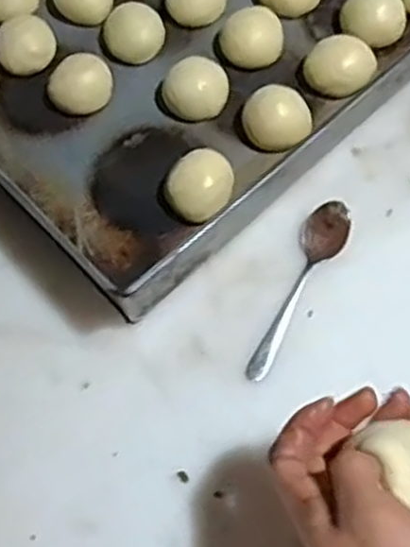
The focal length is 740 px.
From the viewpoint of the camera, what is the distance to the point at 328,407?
1.264ft

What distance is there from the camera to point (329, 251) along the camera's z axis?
510mm

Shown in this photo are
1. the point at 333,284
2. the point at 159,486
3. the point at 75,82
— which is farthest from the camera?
the point at 75,82

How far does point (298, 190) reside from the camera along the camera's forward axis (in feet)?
1.749

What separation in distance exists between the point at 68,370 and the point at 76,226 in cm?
10.5

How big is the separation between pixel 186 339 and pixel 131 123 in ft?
0.593

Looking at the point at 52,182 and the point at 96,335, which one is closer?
the point at 96,335

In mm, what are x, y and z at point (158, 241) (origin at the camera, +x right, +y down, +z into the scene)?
(-33, -23, 525)

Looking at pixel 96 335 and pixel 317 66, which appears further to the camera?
pixel 317 66

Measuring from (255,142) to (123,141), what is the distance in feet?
0.329

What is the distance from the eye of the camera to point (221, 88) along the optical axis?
0.556 m

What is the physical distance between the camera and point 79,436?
0.474 meters

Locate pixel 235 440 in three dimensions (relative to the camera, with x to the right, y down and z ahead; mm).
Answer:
(19, 104, 466)

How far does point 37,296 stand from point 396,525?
0.288 metres

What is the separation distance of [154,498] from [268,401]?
0.304ft

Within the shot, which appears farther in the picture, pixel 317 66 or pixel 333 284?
pixel 317 66

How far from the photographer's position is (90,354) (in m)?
0.492

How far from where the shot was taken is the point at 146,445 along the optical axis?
466 mm

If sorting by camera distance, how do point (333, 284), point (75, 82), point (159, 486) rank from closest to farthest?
point (159, 486)
point (333, 284)
point (75, 82)

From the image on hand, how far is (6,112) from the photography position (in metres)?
0.570

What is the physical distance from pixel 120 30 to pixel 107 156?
10.5cm

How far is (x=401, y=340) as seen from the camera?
490 millimetres

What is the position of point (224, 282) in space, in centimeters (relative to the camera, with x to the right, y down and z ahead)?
(1.3, 0.6, 50.6)
